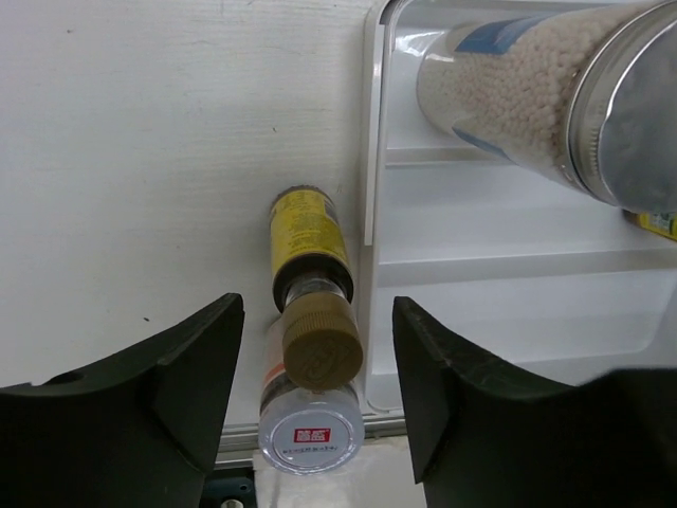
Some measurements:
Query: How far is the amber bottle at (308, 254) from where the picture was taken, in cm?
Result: Approx. 18.0 centimeters
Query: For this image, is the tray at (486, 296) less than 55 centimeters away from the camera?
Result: Yes
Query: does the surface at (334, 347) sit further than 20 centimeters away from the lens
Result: No
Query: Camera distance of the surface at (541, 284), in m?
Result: Approx. 0.318 meters
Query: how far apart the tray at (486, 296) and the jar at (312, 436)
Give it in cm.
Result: Approx. 16.9 centimeters
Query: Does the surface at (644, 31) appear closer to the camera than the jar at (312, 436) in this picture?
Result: Yes
